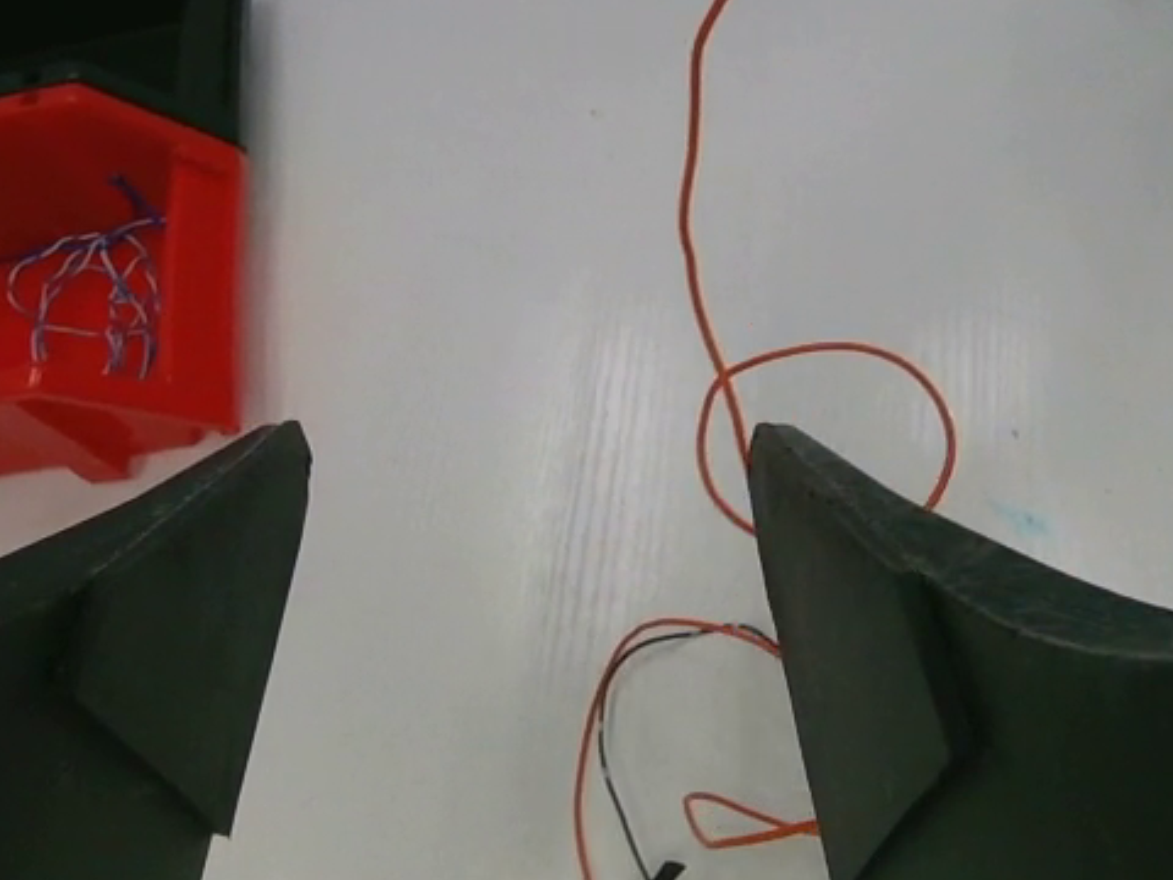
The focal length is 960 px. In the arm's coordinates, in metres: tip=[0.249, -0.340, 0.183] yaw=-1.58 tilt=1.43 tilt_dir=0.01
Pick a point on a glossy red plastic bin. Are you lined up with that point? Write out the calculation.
Glossy red plastic bin: pixel (32, 169)
Spot straight below the gripper: (626, 665)
Offset right in the picture ≈ -0.209 m
Offset up in the picture ≈ 0.172 m
Picture right, in the arm's axes = (cos(yaw), sin(yaw)) = (cos(-1.58), sin(-1.58)) = (-0.009, -1.000)
Picture up, in the arm's axes = (-sin(yaw), cos(yaw)) = (1.000, -0.009)
Move = offset right × picture right + offset up × picture up = -0.209 × (-0.009, -1.000) + 0.172 × (1.000, -0.009) = (0.174, 0.207) m
Goal = tip + move = (0.249, -0.340) + (0.174, 0.207) = (0.423, -0.133) m
Distance to move = √(0.174² + 0.207²) = 0.270 m
Lined up (within 0.02 m)? 0.270 ≥ 0.02, so no
